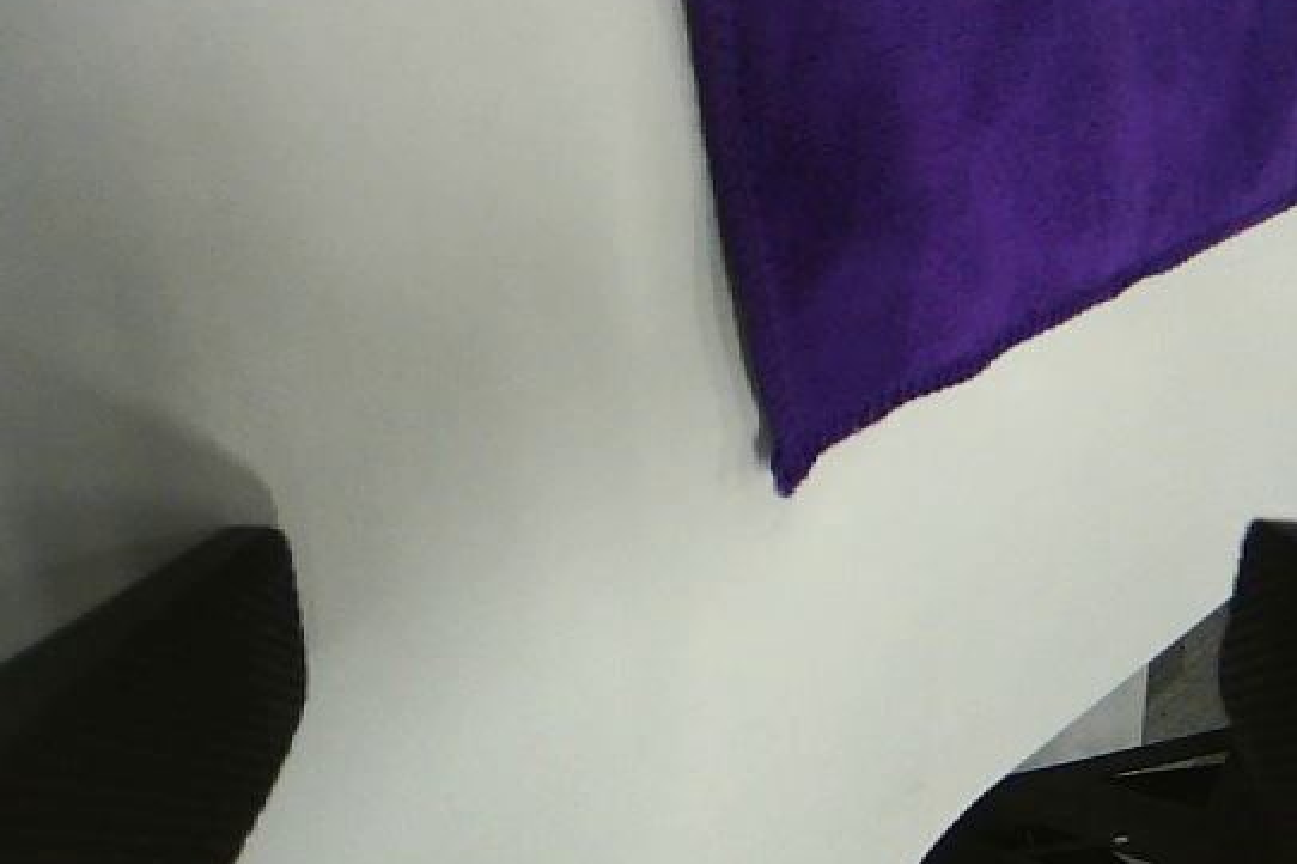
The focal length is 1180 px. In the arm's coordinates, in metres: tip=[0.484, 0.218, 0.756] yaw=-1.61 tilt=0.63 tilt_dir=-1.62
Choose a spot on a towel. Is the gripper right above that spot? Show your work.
Towel: at (1034, 34)
Going straight down, the gripper lands at: (588, 467)
Gap right in the picture ~ 0.079 m
Gap up in the picture ~ 0.047 m
Picture right, in the arm's axes = (cos(yaw), sin(yaw)) = (cos(-1.61), sin(-1.61)) = (-0.039, -0.999)
Picture up, in the arm's axes = (-sin(yaw), cos(yaw)) = (0.999, -0.039)
Move = gap right * picture right + gap up * picture up = 0.079 * (-0.039, -0.999) + 0.047 * (0.999, -0.039) = (0.044, -0.081) m
Goal = tip + move = (0.484, 0.218) + (0.044, -0.081) = (0.528, 0.137) m
Distance to move = sqrt(0.044**2 + (-0.081)**2) = 0.092 m
Lined up (within 0.02 m)? 0.092 >= 0.02, so no
